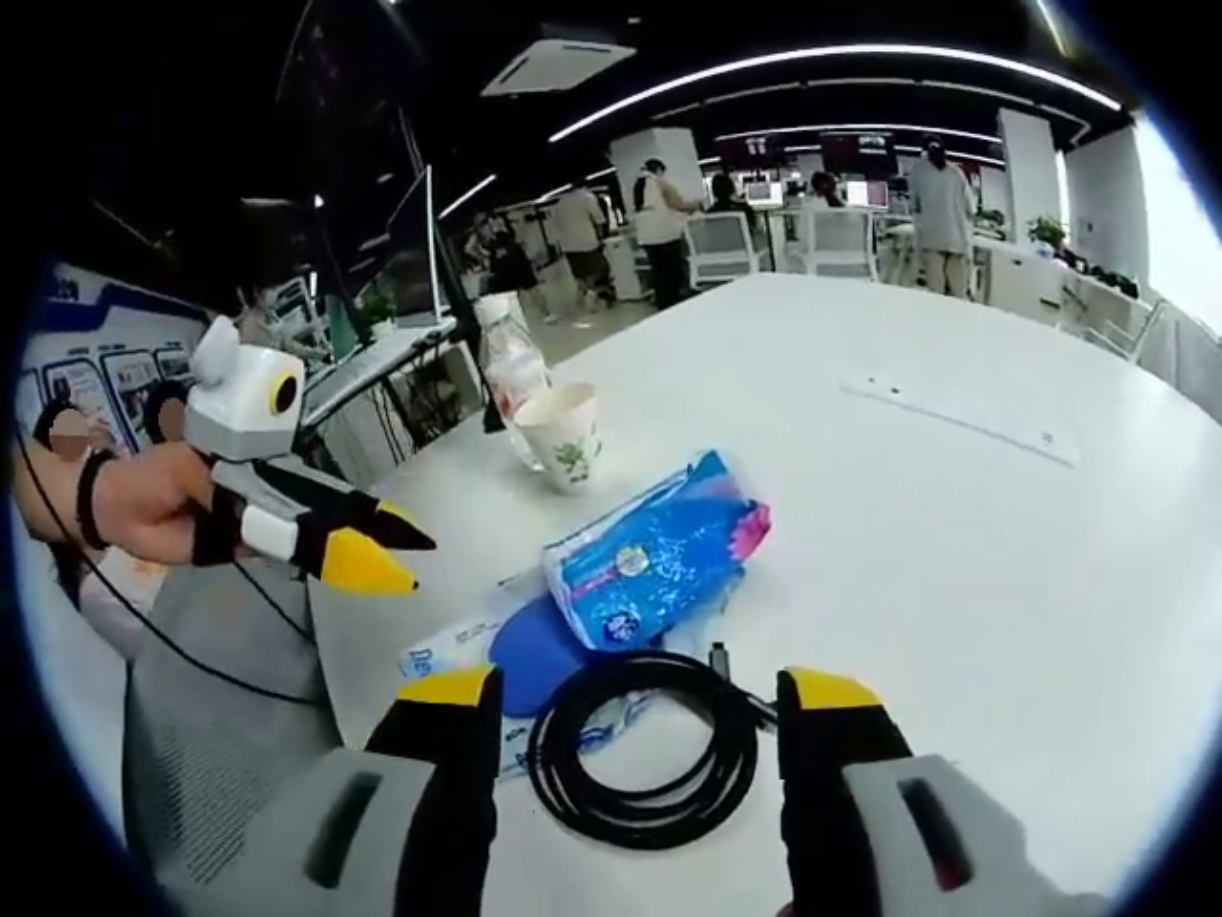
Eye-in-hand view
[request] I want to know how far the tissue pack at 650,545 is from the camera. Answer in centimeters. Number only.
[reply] 24.4
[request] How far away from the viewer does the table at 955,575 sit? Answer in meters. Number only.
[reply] 0.196
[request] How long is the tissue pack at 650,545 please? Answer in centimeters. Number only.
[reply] 13.3
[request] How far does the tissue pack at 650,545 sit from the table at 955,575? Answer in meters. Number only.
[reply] 0.209
